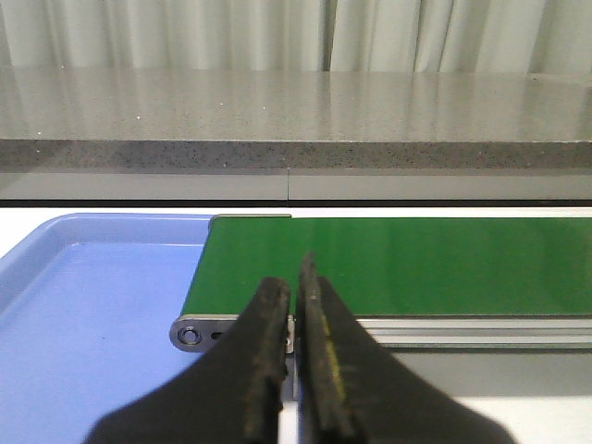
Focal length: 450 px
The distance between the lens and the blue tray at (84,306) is 0.42 m.
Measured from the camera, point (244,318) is 0.09 m away.
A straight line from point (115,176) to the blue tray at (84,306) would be 0.24 m long.
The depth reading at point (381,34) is 1.11 m.
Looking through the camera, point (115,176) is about 0.61 m away.
